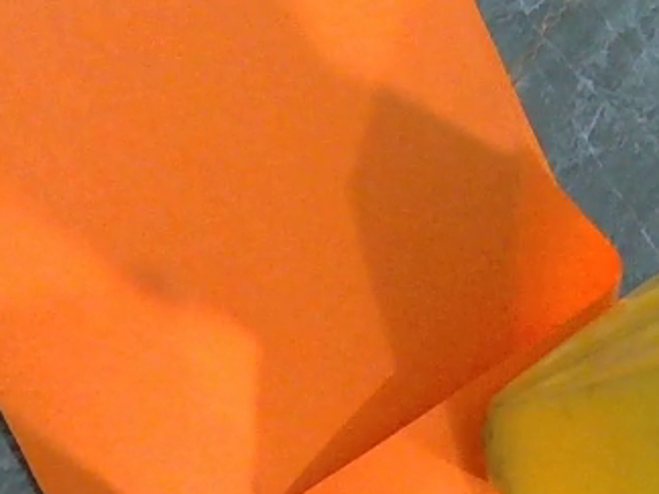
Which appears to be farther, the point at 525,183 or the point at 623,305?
the point at 525,183

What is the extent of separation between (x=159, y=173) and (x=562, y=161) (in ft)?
0.251

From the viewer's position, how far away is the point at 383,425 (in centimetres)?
10.9

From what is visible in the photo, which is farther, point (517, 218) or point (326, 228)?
point (517, 218)

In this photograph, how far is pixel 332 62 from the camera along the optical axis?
0.120 metres

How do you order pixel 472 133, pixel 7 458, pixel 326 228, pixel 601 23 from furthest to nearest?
pixel 601 23 → pixel 472 133 → pixel 326 228 → pixel 7 458

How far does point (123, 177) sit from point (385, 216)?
0.040 m

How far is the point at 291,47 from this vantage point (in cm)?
11.6

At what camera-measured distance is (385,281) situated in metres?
0.116

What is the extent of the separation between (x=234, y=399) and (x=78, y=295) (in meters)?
0.023

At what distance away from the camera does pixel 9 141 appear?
0.090m

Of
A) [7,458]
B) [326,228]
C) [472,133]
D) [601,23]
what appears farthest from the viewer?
[601,23]

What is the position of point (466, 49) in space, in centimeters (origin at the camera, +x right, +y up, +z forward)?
(2.2, 3.2, 13.6)

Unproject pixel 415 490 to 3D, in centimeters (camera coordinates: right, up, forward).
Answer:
(1.2, -3.3, 10.7)

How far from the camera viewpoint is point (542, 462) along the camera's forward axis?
0.318 feet

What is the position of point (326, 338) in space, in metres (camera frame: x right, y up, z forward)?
(-0.001, -0.012, 0.107)

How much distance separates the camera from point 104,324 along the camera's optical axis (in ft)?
0.297

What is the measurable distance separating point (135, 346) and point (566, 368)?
0.173ft

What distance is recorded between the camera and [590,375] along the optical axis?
92 mm

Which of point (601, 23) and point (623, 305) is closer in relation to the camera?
point (623, 305)

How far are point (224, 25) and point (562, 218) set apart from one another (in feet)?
0.217

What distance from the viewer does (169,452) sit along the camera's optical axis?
0.091 m
